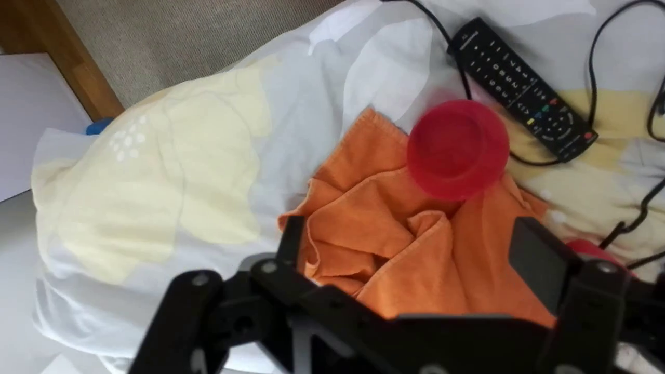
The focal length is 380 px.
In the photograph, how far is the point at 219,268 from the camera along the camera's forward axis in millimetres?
545

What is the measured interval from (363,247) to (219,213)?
0.200 metres

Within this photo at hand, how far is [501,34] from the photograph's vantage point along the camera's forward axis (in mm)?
438

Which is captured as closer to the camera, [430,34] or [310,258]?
[430,34]

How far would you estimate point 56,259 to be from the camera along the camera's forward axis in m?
0.531

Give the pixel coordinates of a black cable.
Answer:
[592,62]

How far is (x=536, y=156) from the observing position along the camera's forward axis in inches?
19.10

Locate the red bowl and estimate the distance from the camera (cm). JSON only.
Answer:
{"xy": [456, 150], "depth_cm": 48.6}

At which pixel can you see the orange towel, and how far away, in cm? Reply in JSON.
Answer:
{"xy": [384, 218], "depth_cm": 49.5}

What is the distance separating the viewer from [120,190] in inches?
20.12

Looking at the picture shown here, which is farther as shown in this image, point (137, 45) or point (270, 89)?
point (137, 45)

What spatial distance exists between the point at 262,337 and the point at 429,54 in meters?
0.414

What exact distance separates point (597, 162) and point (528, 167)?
0.283 ft

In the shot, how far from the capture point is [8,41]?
1.070 metres

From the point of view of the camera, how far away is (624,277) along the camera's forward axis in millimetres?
110

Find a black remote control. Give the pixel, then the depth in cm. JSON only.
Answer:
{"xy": [522, 88], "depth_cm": 44.4}

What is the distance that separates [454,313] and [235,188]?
0.324 meters

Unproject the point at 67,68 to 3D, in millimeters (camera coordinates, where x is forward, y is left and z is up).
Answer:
(1138, 800, 359)

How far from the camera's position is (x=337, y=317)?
0.086 metres

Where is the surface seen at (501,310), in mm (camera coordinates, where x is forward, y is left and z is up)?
(471, -205, -151)

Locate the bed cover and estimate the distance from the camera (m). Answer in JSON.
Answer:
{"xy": [208, 171], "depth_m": 0.502}

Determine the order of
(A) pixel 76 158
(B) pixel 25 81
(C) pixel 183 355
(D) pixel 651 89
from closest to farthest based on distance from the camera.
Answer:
(C) pixel 183 355 < (D) pixel 651 89 < (A) pixel 76 158 < (B) pixel 25 81
